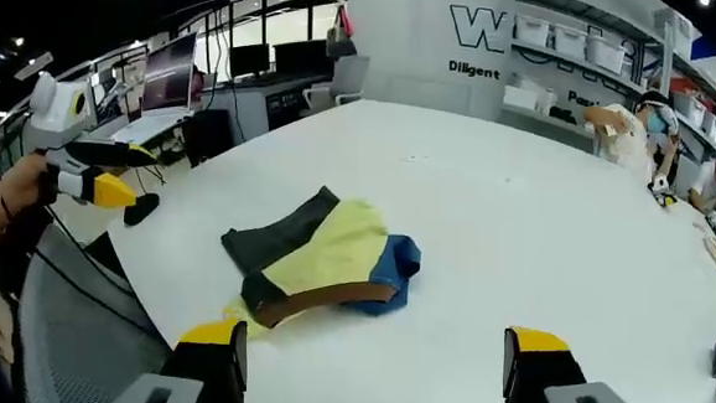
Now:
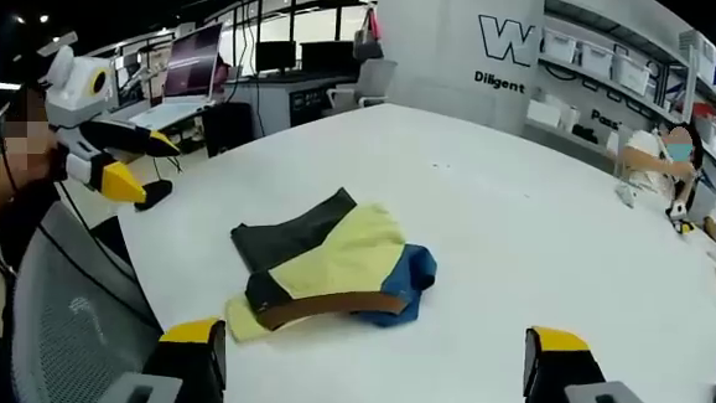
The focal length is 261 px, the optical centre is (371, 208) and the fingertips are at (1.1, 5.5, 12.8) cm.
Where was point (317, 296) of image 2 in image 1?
[310, 291]
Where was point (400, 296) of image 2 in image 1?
[388, 285]
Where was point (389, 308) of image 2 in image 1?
[379, 296]
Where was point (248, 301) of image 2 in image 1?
[244, 302]
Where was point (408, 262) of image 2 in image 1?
[392, 251]
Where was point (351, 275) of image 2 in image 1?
[340, 268]
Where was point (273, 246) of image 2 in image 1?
[263, 247]
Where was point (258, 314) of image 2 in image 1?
[255, 313]
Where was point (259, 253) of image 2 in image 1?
[250, 255]
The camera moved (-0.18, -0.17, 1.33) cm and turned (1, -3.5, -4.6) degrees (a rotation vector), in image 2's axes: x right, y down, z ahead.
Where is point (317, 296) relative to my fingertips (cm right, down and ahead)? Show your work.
In image 1: (310, 291)
Lens distortion: small
Corrected for the turn = (310, 291) rotated by (-1, 3.5, 4.6) degrees = (320, 290)
Parallax in y = 290 - 296 = -6 px, too small to triangulate
Depth by eye ≈ 22.3 cm
Right of the camera ≈ -4.8 cm
Down from the camera ≈ 8.0 cm
Offset = (right, down, depth) - fingertips = (-4.8, 8.0, 22.3) - (1.1, 5.5, 12.8) = (-5.9, 2.5, 9.5) cm
Is that point where the fingertips would close? no
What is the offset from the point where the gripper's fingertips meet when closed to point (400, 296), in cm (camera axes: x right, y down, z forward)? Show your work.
In image 1: (388, 285)
Lens distortion: small
Corrected for the turn = (388, 285) rotated by (-1, 3.5, 4.6) degrees = (398, 292)
Parallax in y = 292 - 296 = -4 px, too small to triangulate
Depth by eye ≈ 24.9 cm
Right of the camera ≈ 2.9 cm
Down from the camera ≈ 8.8 cm
Offset = (right, down, depth) - fingertips = (2.9, 8.8, 24.9) - (1.1, 5.5, 12.8) = (1.8, 3.3, 12.1) cm
Is that point where the fingertips would close? no
